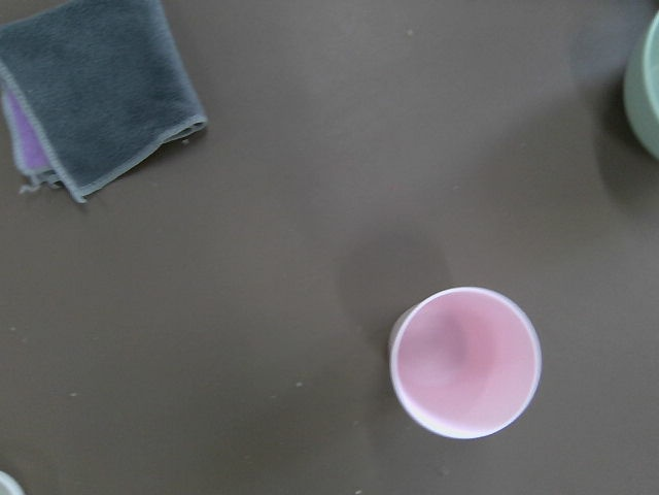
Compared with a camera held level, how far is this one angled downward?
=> Approximately 85 deg.
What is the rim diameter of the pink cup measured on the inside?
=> Approximately 7.2 cm.
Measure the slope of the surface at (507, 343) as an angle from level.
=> Approximately 82 deg.
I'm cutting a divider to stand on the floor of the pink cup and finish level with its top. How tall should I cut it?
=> Approximately 7.9 cm.
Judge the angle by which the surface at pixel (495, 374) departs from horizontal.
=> Approximately 85 deg.
